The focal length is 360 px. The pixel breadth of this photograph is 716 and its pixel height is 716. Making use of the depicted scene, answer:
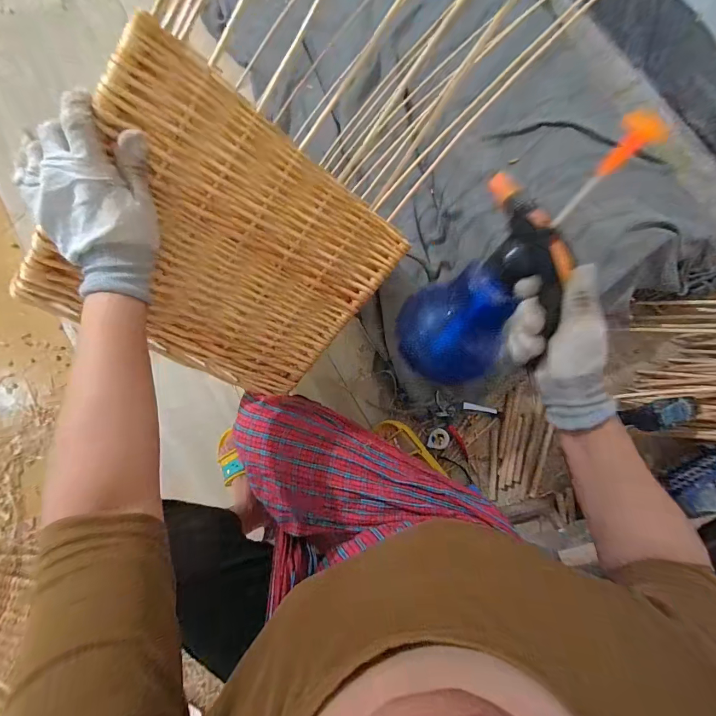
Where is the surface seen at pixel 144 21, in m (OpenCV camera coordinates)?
(-0.181, -0.286, 0.306)

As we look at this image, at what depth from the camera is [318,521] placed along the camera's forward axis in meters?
0.532

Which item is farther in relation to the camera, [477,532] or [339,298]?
[339,298]

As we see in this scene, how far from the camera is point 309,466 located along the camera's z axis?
0.525 meters

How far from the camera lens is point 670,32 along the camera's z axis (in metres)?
0.887

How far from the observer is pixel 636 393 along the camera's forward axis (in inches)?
34.93

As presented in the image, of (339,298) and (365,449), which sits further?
(365,449)

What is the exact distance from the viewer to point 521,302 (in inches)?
14.36

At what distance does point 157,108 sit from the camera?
0.338 m

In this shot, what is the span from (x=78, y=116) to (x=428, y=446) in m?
0.841

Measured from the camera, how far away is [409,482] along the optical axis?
539mm

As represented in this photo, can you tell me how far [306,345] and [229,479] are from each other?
0.520 meters

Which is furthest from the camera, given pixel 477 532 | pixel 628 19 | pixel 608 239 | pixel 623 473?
pixel 628 19

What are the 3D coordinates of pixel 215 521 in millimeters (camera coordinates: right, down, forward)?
(-267, 307, 676)

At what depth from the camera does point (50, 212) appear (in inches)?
12.92

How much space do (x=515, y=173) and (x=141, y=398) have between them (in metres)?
0.958

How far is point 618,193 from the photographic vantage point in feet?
2.323

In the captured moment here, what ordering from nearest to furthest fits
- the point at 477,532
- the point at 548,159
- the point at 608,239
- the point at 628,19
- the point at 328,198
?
the point at 477,532 < the point at 328,198 < the point at 608,239 < the point at 548,159 < the point at 628,19

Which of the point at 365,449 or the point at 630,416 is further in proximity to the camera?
the point at 630,416

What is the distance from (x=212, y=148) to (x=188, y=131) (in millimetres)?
25

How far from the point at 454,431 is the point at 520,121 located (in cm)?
79.0

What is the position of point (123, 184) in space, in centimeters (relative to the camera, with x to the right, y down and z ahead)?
(-22.5, -16.7, 34.5)

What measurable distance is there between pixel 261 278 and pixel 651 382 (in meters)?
0.963
